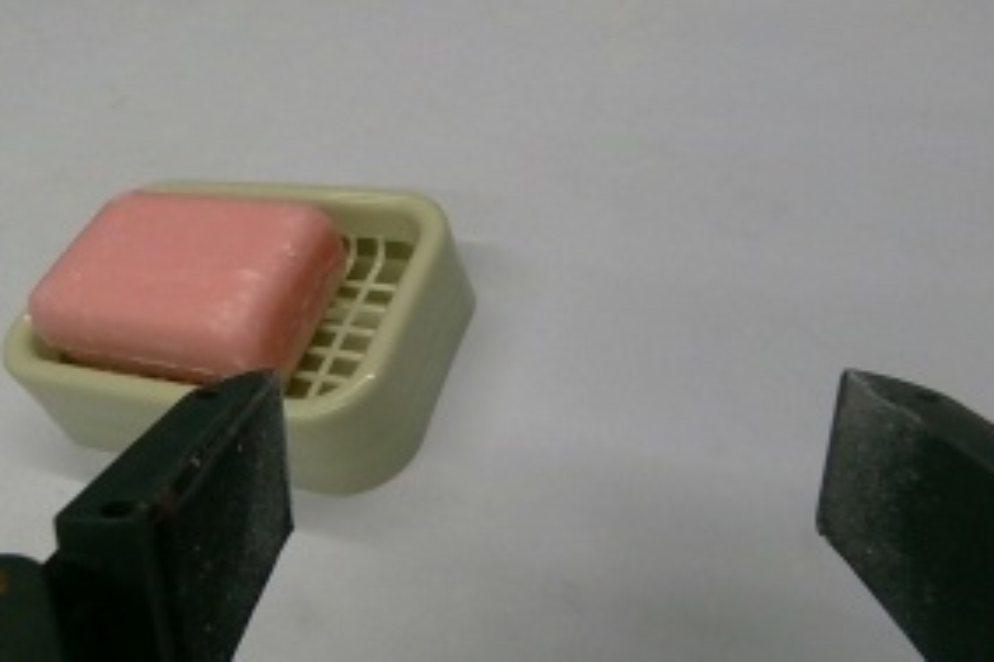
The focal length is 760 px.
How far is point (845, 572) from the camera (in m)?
0.17
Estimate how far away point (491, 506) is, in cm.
19.4
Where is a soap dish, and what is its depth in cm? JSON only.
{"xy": [362, 390], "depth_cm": 18.3}
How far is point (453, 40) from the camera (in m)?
0.33
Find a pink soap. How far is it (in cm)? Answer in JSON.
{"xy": [187, 288], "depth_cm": 19.7}
